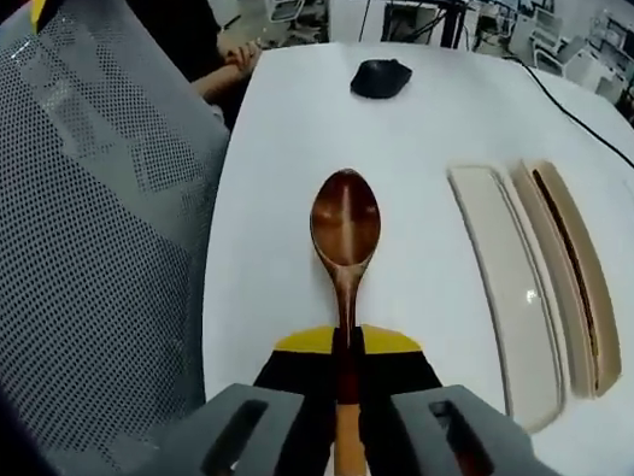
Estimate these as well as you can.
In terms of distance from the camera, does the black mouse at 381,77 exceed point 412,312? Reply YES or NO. YES
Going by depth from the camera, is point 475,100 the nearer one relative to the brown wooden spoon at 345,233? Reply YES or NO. NO
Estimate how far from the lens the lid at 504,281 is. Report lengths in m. 0.149 meters
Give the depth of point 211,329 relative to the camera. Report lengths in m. 0.156 meters
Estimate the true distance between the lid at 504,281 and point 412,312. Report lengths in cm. 7.7 centimeters
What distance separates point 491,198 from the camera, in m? 0.184 meters
